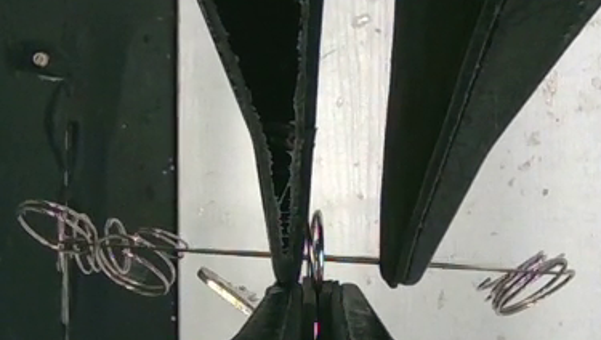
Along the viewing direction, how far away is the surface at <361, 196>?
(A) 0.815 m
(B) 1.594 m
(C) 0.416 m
(C) 0.416 m

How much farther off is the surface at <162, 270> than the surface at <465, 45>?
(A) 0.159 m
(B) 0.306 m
(B) 0.306 m

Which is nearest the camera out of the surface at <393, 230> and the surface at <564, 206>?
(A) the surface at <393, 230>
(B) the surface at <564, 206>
(A) the surface at <393, 230>

